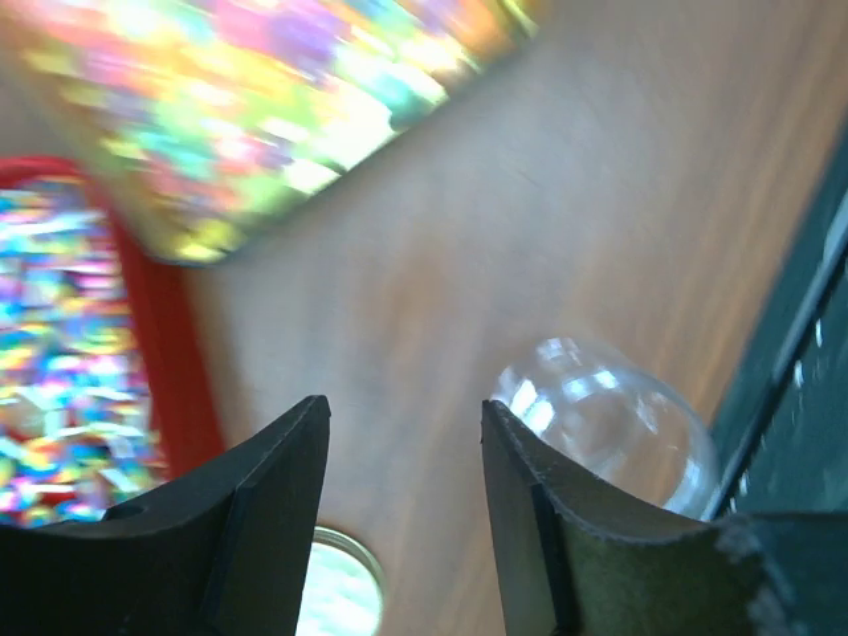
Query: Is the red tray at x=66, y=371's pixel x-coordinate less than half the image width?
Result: Yes.
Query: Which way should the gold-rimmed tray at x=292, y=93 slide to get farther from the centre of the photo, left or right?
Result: Left.
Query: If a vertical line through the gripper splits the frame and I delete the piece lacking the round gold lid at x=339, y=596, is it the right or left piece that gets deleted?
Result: Right.
